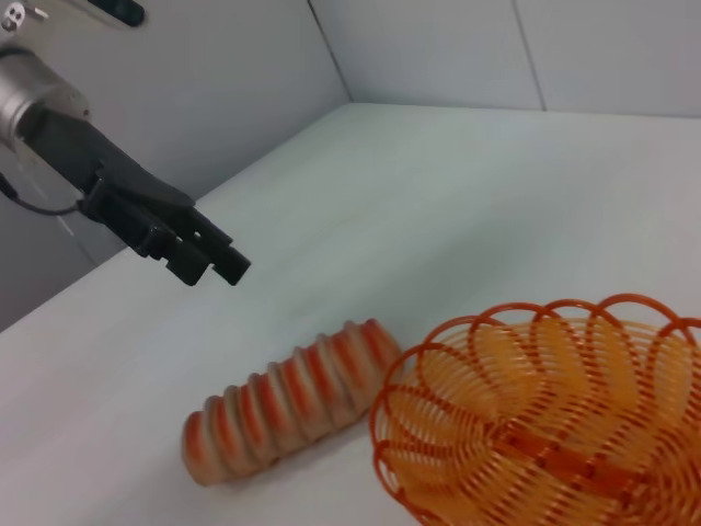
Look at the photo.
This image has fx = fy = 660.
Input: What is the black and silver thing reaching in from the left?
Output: A robot gripper, it seems.
Input: How much distance separates the camera from point (256, 73) (centimeters)?
Output: 91.1
Input: Which is nearer to the camera, would you say: the basket @ (548, 411) or the bread @ (287, 400)?
Output: basket
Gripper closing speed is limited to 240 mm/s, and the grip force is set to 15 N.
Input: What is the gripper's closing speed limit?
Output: 240 mm/s
Input: Judging from the image, how far is the basket @ (548, 411) from the bread @ (287, 400) (centimeters)?
Output: 14.5
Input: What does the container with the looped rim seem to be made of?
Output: It seems to be woven from thin plastic or wicker-like strands.
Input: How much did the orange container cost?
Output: Can't tell from the photo.
